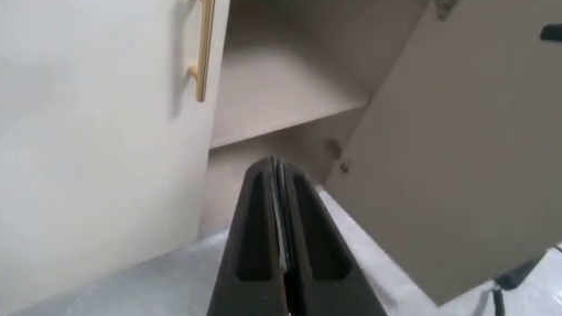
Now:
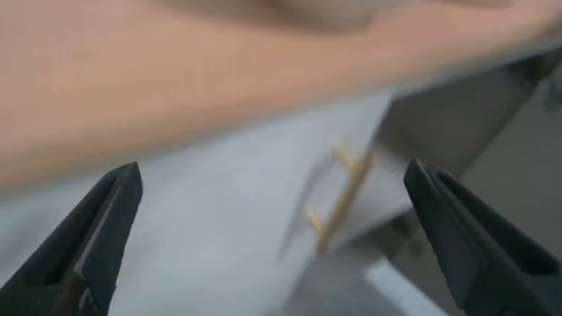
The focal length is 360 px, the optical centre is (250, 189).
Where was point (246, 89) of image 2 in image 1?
out of view
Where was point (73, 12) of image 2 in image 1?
out of view
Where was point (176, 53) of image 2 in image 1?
out of view
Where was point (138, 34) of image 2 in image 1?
out of view
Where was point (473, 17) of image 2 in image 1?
out of view
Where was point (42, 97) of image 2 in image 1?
out of view
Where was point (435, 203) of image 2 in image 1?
on the gripper
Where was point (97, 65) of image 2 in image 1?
out of view
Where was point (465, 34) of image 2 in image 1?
out of view
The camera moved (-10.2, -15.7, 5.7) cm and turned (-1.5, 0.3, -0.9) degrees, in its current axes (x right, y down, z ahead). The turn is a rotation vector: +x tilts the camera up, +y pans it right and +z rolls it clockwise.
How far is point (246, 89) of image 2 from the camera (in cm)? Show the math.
In image 1: out of view, so can't triangulate
Depth by eye ≈ 17.0 cm
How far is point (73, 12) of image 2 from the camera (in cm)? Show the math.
In image 1: out of view, so can't triangulate
Depth by eye ≈ 16.1 cm
